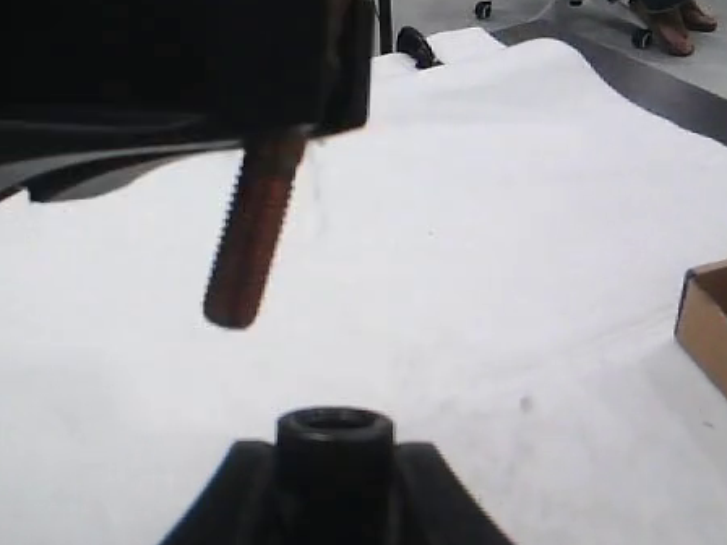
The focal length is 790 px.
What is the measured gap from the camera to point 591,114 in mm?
600

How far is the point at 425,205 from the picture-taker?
51.4 cm

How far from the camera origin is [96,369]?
15.88 inches

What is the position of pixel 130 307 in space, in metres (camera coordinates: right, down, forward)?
(-0.132, 0.020, 0.445)

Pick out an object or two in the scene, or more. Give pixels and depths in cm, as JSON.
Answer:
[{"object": "black sleeve", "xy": [333, 536], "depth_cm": 10.5}]

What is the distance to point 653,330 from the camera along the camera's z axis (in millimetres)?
402

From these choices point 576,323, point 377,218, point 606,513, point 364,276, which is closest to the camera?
point 606,513

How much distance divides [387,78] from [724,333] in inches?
15.66

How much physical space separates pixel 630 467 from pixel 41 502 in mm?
250

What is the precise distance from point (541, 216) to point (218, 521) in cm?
42.9

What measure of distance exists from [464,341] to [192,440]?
0.143 metres

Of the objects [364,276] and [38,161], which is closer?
[38,161]

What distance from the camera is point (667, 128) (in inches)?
22.67

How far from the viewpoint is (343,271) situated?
46.0 centimetres

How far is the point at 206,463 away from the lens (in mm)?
348

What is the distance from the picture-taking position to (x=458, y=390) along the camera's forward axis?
37.5cm

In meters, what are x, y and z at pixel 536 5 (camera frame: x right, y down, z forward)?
(0.609, -0.942, 2.840)

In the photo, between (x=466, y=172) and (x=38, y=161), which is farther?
(x=466, y=172)
